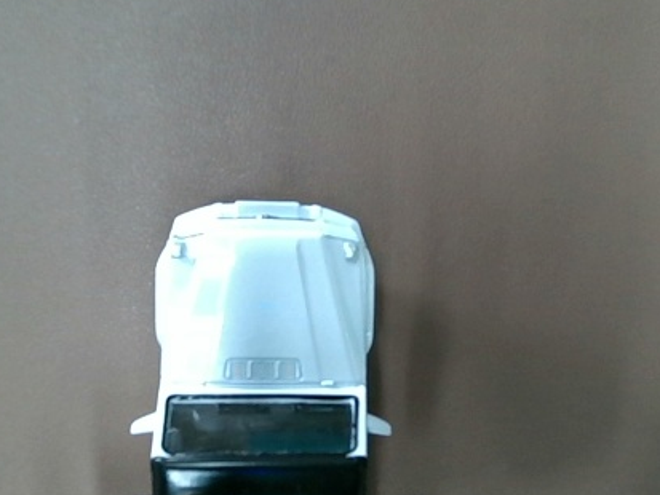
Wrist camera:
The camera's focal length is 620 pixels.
Depth to the jeep at (262, 332), please. Use millimetres. Leave out the unit.

133

please estimate depth for the surface at (61, 43)
Use millimetres. Leave out the unit.

162

What distance separates the surface at (449, 31) from the camera (millimetres)? Leave out the unit.

167

What's the camera depth reading for the surface at (382, 155) (millimetres)? Leave out the unit.

168

